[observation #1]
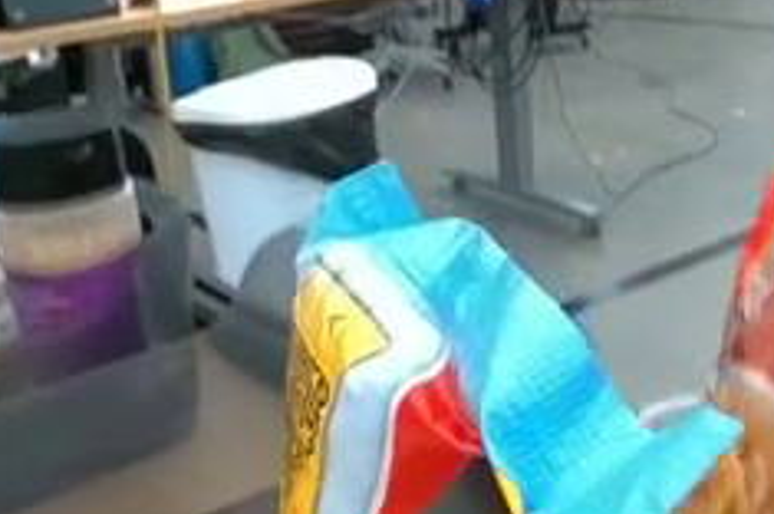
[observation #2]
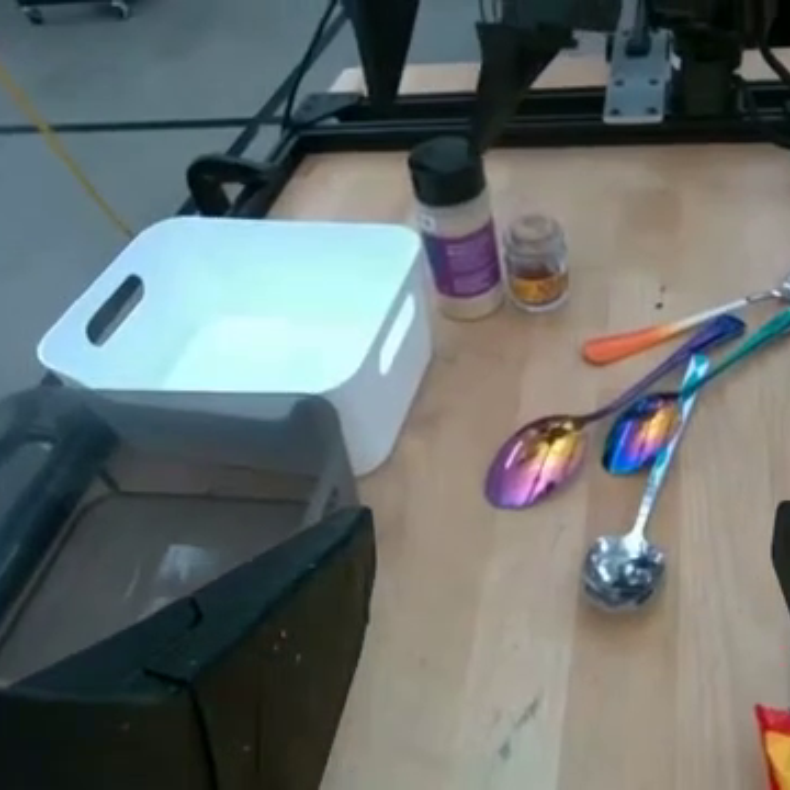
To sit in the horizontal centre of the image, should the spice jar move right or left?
Left.
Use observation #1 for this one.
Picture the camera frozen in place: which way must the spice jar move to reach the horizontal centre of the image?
Right.
